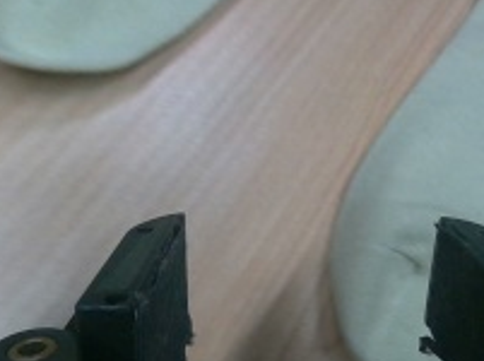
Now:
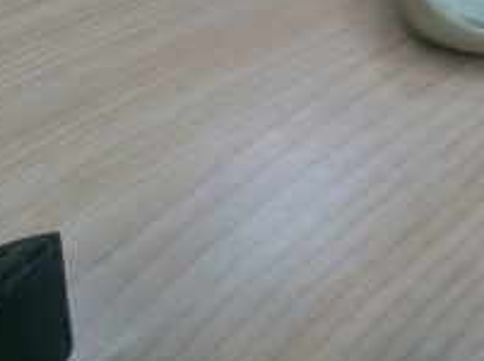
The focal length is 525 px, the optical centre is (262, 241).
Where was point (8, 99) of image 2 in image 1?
out of view
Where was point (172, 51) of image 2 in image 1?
out of view
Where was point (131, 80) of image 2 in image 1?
out of view
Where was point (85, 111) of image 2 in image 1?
out of view
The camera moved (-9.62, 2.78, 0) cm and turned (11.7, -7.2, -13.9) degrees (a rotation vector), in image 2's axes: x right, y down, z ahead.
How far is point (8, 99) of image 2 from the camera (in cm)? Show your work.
Match in image 1: out of view, so can't triangulate
Estimated depth ≈ 14.5 cm
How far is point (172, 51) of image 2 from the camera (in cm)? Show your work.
Match in image 1: out of view, so can't triangulate
Estimated depth ≈ 16.0 cm
